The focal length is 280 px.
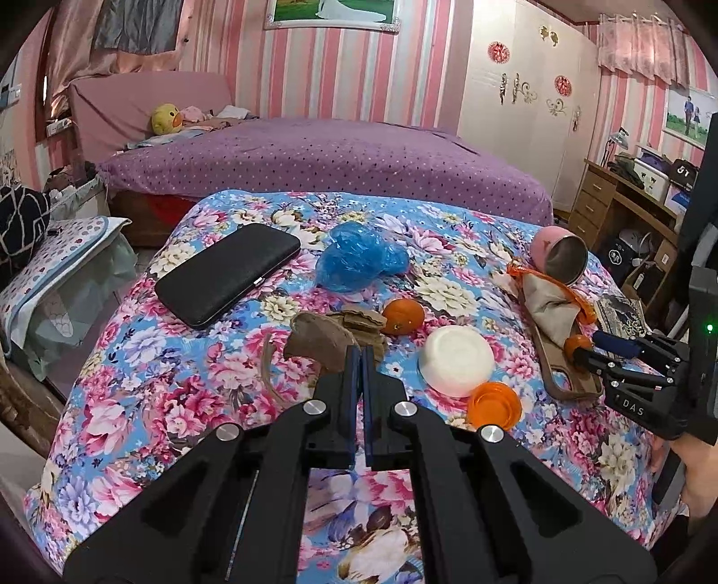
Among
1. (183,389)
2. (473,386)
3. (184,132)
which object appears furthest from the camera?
(184,132)

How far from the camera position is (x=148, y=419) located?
0.415 feet

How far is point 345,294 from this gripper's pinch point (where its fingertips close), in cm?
13.0

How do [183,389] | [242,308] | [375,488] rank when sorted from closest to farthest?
[375,488], [183,389], [242,308]

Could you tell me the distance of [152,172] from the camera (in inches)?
32.66

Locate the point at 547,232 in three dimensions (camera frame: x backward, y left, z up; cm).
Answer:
(-30.7, -25.5, 7.3)

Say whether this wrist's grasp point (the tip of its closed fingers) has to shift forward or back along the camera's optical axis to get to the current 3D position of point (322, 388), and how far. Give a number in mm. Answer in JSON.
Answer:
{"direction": "back", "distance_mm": 40}

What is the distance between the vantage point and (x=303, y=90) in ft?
7.32

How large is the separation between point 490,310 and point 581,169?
3.06 metres

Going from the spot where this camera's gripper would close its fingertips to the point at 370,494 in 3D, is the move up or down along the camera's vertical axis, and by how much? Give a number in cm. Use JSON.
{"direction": "down", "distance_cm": 8.1}

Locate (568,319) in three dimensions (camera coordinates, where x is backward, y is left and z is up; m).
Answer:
(-0.231, -0.222, -0.035)

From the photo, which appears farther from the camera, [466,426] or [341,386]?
[466,426]

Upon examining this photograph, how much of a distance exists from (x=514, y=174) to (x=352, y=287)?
110.5 cm

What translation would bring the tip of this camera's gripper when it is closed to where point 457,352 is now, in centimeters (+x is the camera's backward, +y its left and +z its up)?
(-6.4, -7.4, -1.5)

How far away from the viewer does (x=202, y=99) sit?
5.515 feet

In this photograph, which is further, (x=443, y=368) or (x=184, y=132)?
(x=184, y=132)

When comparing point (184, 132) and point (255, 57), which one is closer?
point (184, 132)

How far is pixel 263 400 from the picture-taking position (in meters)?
0.16

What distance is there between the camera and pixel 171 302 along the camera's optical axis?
20.1cm

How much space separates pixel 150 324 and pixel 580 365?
0.39 meters

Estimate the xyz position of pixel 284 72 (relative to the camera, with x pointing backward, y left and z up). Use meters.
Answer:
(-2.086, 0.737, 2.129)

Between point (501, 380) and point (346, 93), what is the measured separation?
287.7 cm

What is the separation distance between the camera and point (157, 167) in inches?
32.67

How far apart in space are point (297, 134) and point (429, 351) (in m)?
1.26

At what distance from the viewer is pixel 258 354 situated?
0.624 ft

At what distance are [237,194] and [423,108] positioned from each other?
2.69 m

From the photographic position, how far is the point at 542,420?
16.1cm
